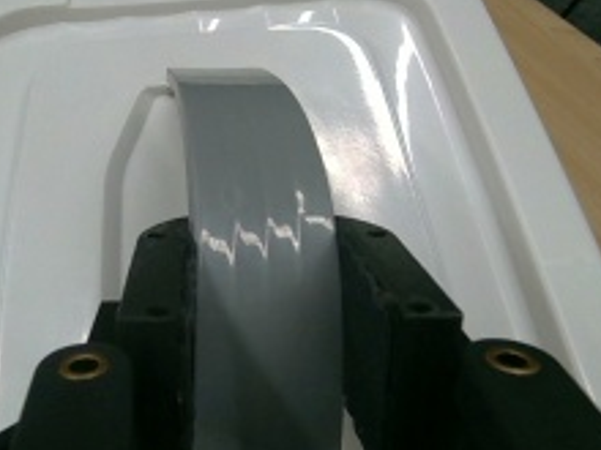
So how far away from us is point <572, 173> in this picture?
About 43.0cm
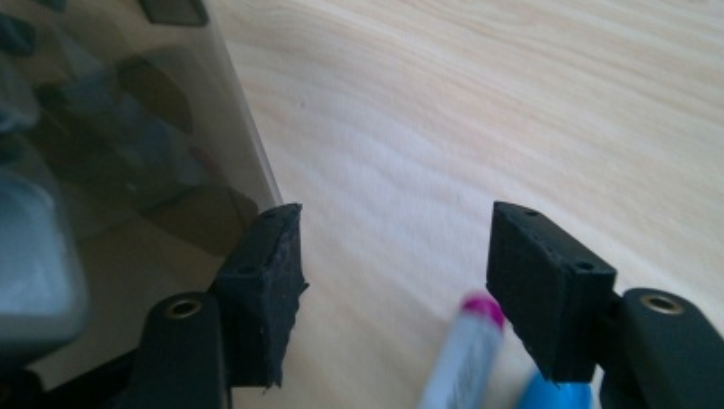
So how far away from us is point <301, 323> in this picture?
About 13.5cm
